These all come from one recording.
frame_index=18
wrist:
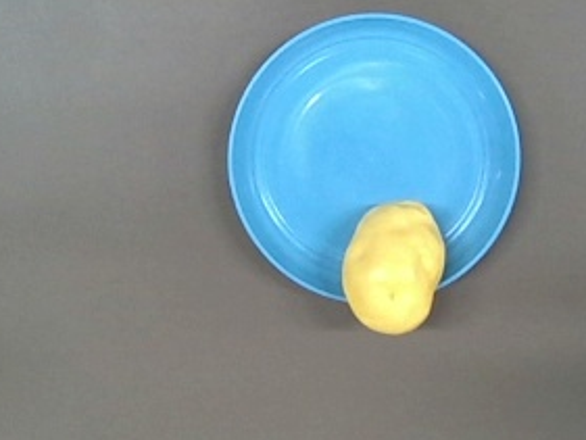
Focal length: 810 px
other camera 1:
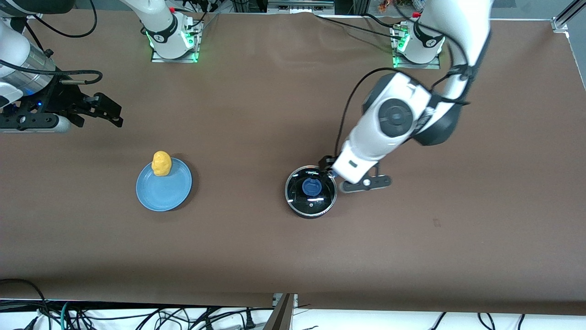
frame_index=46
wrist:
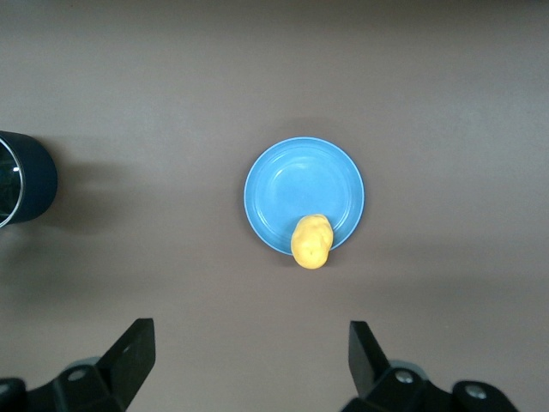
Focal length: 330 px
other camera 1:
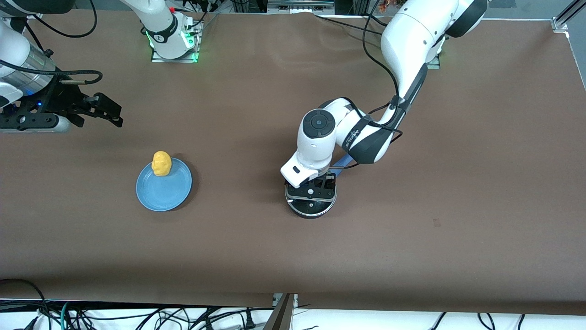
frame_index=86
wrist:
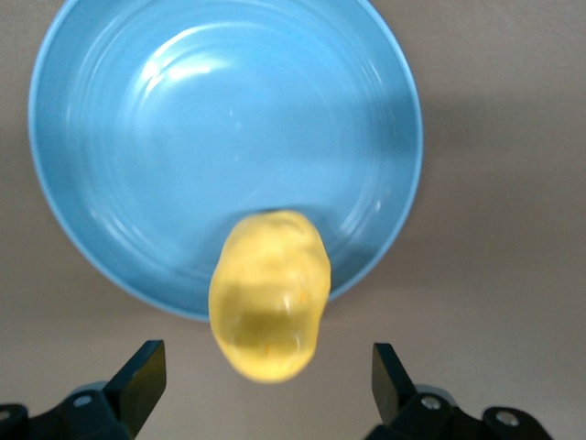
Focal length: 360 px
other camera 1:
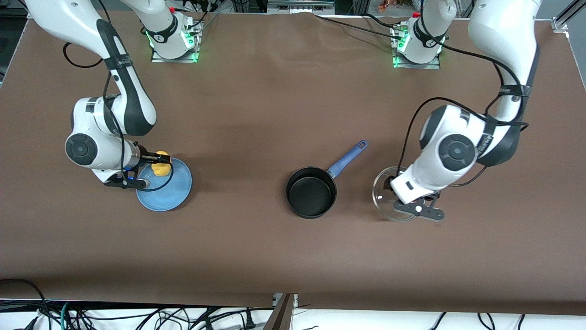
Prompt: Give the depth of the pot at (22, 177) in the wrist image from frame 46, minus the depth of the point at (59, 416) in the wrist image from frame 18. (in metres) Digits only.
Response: -0.115

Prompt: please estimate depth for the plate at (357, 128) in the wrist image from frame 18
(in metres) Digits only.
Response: 0.568

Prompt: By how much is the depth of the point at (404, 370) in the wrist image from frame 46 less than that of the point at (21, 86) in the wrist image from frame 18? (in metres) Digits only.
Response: 0.482

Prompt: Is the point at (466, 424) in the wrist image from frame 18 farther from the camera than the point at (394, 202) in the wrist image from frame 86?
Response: yes

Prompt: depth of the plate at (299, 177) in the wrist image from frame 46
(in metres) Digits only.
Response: 0.570

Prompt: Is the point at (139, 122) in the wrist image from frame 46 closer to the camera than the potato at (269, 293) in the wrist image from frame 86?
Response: no

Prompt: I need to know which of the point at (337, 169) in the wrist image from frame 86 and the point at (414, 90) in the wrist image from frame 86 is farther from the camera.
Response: point at (337, 169) in the wrist image from frame 86

